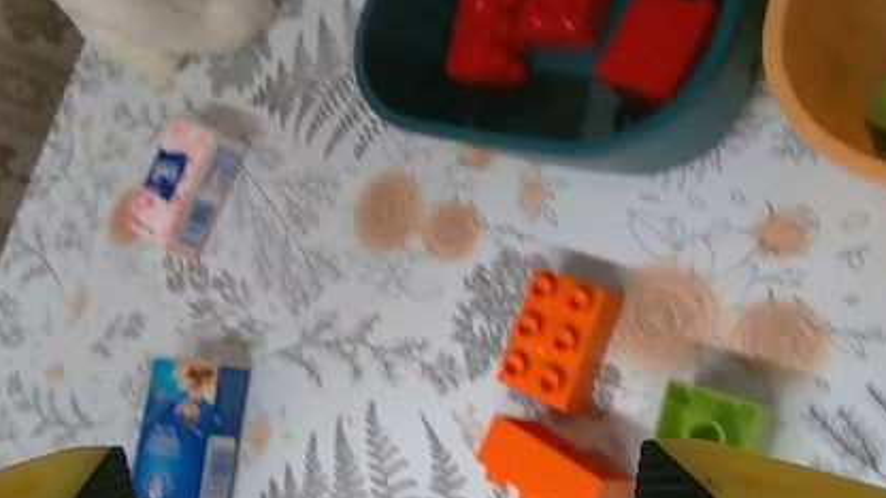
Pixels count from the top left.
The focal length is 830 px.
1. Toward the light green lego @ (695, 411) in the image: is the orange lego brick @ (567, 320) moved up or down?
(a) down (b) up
(a)
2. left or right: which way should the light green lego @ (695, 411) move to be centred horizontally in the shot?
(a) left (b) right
(a)
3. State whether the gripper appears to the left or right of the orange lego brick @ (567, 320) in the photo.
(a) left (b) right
(a)
